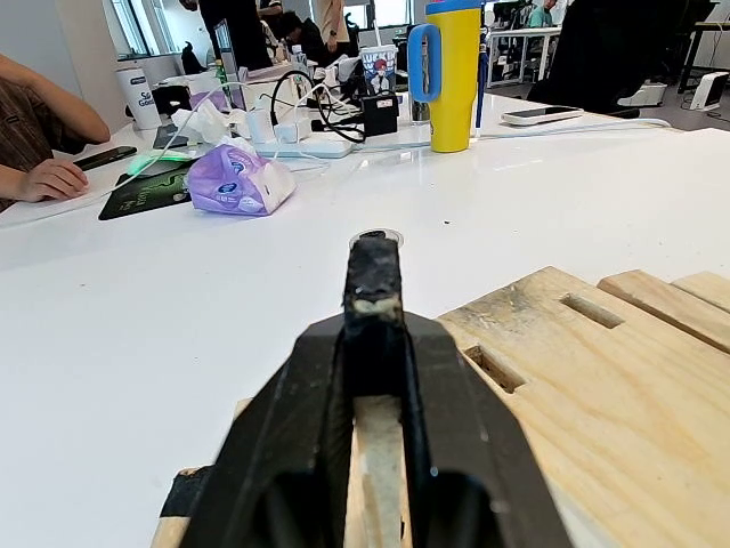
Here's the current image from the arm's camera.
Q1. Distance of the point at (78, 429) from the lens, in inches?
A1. approx. 7.8 inches

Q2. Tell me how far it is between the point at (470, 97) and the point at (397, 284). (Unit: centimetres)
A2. approx. 60.9 centimetres

